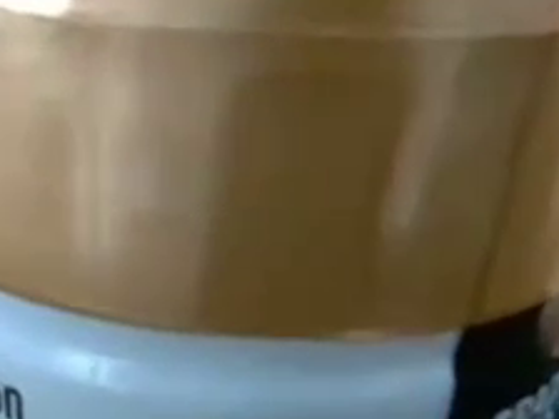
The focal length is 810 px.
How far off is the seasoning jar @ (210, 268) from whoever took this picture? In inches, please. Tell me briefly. In this image, the depth of the seasoning jar @ (210, 268) is roughly 1.9 in.
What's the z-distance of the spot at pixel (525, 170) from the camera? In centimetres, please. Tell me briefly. The estimated depth of the spot at pixel (525, 170) from the camera is 5.0 cm.
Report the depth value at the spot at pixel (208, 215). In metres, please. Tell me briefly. The depth of the spot at pixel (208, 215) is 0.046 m.
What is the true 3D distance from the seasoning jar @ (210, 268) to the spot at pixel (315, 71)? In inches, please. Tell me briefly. The Euclidean distance from the seasoning jar @ (210, 268) to the spot at pixel (315, 71) measures 0.5 in.
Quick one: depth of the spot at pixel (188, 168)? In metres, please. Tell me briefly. The camera is separated from the spot at pixel (188, 168) by 0.044 m.
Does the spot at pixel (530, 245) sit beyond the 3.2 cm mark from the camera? Yes.
